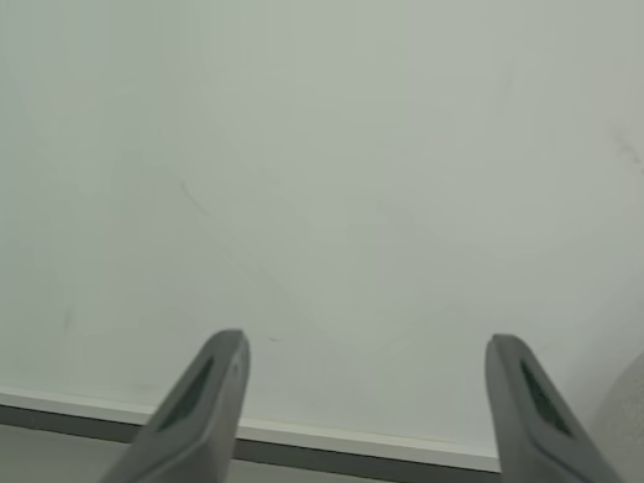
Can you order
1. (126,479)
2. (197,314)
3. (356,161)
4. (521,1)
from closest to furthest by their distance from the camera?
(126,479) → (521,1) → (356,161) → (197,314)

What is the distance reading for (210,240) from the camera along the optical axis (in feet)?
2.242

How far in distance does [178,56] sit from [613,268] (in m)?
0.464

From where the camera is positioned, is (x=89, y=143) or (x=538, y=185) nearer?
(x=538, y=185)

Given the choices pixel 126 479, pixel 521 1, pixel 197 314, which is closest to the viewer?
pixel 126 479

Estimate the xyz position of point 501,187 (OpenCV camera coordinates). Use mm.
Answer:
(167, -51, 563)

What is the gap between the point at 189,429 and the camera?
8.5 centimetres

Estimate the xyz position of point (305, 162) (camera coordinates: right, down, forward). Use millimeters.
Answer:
(-16, -77, 614)

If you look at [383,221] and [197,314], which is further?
[197,314]

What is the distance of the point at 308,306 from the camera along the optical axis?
2.231 feet

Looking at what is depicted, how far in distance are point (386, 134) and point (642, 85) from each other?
0.732 feet

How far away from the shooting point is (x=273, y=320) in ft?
2.305

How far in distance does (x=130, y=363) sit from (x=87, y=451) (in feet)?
0.546

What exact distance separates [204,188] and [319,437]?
1.094ft

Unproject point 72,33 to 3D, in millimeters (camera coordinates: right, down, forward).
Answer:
(-244, -201, 637)

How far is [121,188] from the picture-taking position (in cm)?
69.1

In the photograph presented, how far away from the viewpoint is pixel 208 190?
66.0 centimetres

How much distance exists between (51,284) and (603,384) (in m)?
0.668

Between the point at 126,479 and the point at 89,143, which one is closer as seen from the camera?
the point at 126,479

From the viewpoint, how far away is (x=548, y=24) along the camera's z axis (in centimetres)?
50.1

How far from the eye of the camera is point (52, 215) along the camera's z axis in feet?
2.410

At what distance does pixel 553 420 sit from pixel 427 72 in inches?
19.52

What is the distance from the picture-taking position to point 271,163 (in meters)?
0.625
